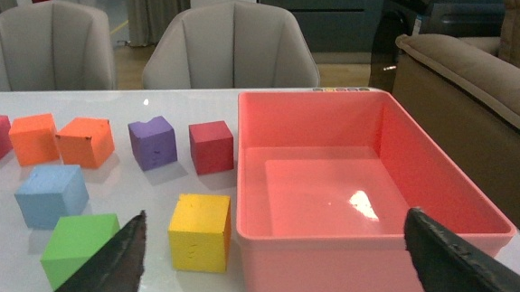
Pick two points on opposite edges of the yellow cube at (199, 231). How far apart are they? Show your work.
Physical size ≈ 8.5 cm
Edge pixels: (197, 270), (201, 194)
Size in the image = √((201 - 197)² + (270 - 194)²) = 76 px
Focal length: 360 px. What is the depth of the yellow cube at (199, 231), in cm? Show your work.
Depth = focal length × physical size / size in the image = 360 × 8.5 / 76 = 40.3 cm
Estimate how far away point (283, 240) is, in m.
0.31
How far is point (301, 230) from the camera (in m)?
0.46
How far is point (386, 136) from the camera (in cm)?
57.8
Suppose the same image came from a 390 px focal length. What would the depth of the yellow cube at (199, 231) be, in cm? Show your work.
Depth = focal length × physical size / size in the image = 390 × 8.5 / 76 = 43.6 cm
